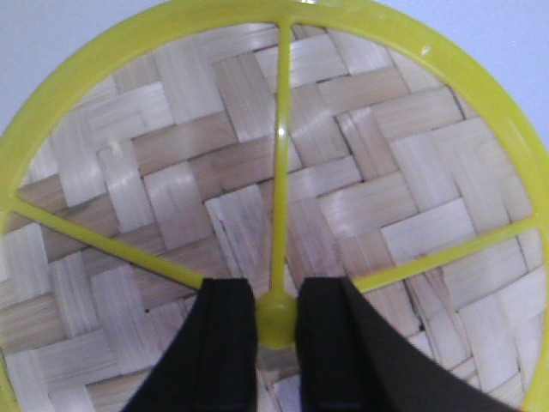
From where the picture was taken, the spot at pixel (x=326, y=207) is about 14 centimeters away.
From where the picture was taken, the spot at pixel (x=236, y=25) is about 15 centimeters away.
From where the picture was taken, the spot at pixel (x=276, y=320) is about 11 centimeters away.
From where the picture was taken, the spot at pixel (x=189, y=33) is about 15 centimeters away.
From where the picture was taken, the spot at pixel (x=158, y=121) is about 14 centimeters away.
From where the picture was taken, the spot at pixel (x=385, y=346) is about 8 centimeters away.
